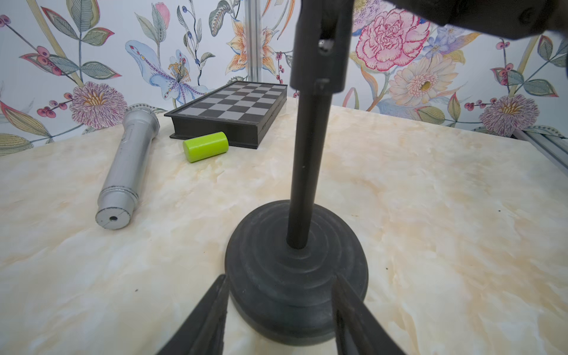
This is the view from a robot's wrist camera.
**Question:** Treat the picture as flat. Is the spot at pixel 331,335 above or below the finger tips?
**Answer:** The spot at pixel 331,335 appears below the finger tips in the picture.

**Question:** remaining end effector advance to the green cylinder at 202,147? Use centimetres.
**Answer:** About 19.8 centimetres, forward only.

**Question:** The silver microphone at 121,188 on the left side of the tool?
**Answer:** yep

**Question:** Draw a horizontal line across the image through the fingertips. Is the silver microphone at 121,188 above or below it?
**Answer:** In the image, the silver microphone at 121,188 is above the fingertips.

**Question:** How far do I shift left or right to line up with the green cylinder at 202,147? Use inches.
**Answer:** For the green cylinder at 202,147: 4.3 inches left.

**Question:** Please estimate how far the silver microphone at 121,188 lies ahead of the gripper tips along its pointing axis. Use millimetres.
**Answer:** 103 millimetres along the approach axis.

